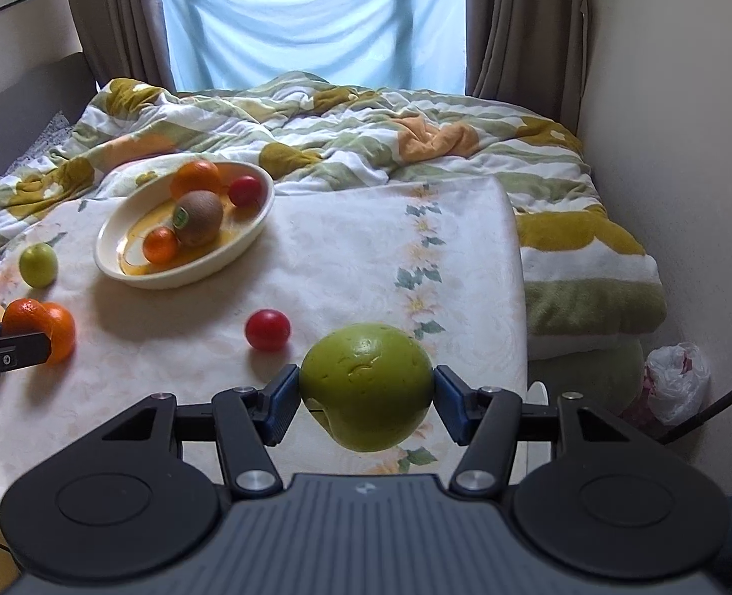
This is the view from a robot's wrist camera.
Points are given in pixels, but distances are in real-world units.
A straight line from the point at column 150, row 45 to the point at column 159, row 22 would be five inches long.
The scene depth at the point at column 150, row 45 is forty-four inches.
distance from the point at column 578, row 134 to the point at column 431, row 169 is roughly twenty-nine inches
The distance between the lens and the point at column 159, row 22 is forty-two inches.
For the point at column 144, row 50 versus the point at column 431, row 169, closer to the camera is the point at column 431, row 169.
